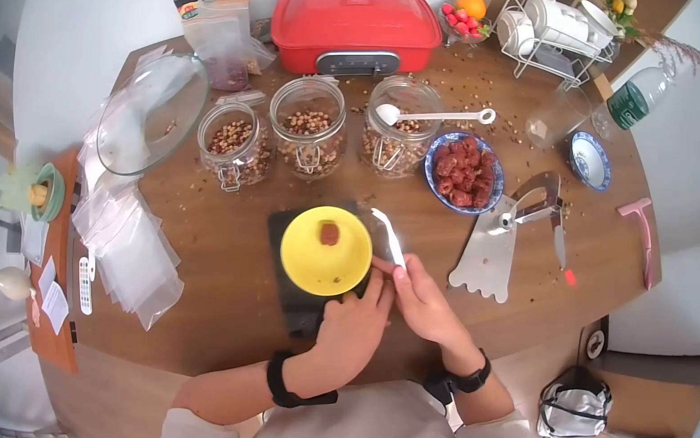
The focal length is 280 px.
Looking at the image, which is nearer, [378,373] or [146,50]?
[378,373]

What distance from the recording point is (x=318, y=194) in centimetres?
44.7

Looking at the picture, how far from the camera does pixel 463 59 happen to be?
1.746 ft

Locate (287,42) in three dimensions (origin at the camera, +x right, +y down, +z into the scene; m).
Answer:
(-0.114, -0.313, 0.409)

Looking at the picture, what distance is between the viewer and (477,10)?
442 mm

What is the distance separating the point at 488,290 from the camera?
41.8 cm

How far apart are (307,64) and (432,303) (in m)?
0.441

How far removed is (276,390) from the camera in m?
0.268

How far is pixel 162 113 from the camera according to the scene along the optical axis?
1.513ft

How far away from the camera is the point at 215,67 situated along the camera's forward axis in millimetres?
436

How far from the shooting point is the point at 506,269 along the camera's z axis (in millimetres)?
425

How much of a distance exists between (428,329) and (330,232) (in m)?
0.191

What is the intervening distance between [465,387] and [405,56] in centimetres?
56.1

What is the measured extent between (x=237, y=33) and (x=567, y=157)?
72.7cm

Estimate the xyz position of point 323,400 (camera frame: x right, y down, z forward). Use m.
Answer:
(-0.034, 0.230, 0.292)

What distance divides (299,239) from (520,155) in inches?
18.24

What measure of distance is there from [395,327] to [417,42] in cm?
51.1

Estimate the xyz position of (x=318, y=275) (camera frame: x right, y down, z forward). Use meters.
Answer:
(-0.046, 0.083, 0.394)

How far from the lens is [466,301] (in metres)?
0.418
